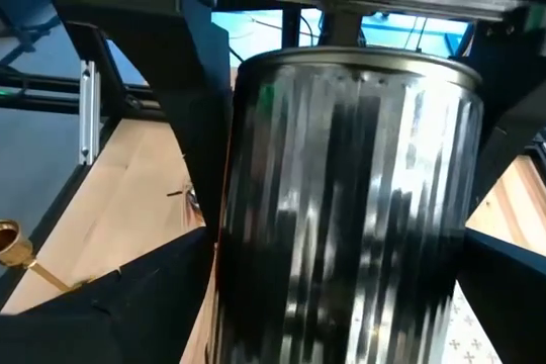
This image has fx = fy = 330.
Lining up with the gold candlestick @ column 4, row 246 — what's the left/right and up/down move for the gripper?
I'd say 23.7 cm left and 7.4 cm down.
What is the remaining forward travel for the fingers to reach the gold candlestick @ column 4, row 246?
Approx. 11.4 cm.
